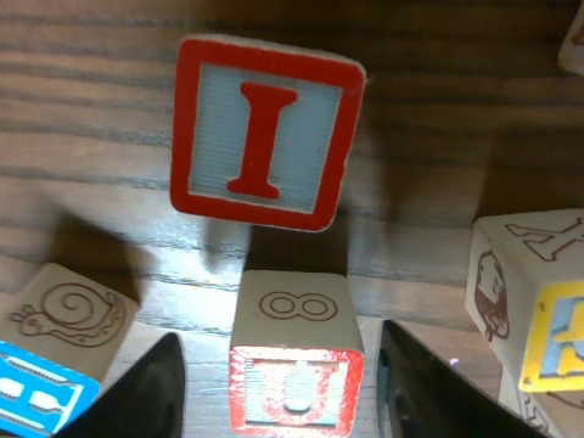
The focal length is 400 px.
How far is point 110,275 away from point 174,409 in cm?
5.4

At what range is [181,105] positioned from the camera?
6.4cm

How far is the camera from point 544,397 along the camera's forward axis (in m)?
0.111

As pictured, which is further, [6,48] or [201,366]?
[201,366]

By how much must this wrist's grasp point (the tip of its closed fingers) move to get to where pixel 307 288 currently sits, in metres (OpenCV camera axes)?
(0.009, -0.016, 0.011)

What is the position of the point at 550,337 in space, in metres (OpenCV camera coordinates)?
(0.054, 0.025, 0.086)

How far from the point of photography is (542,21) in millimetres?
88

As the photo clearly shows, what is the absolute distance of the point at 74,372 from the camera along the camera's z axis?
0.089 m

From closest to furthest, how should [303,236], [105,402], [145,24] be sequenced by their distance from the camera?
[105,402]
[145,24]
[303,236]

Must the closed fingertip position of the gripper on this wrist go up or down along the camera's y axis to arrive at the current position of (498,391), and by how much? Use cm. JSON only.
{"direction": "down", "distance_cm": 2.3}

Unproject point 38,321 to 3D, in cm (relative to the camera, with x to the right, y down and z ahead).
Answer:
(-6.2, 2.5, 9.3)

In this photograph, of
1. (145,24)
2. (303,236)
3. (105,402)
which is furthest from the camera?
(303,236)

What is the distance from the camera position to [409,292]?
118 mm

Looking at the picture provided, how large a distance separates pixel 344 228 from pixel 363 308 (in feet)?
0.091

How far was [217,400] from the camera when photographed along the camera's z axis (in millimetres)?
136

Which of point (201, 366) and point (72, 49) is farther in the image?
point (201, 366)

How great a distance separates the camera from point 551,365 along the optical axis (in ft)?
0.292

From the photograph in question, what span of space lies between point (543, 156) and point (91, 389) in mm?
124

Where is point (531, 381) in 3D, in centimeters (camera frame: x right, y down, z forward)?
(5.3, 3.6, 9.1)

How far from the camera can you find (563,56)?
0.088m

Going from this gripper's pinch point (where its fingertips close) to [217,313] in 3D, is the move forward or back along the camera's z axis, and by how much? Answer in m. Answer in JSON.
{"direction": "forward", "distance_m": 0.025}

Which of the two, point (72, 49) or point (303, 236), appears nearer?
point (72, 49)

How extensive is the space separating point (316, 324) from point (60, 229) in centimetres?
7.5

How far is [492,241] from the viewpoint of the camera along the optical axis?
98 millimetres

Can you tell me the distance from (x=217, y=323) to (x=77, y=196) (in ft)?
0.180

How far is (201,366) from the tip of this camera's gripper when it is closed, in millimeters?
45

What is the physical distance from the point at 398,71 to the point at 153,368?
82 millimetres
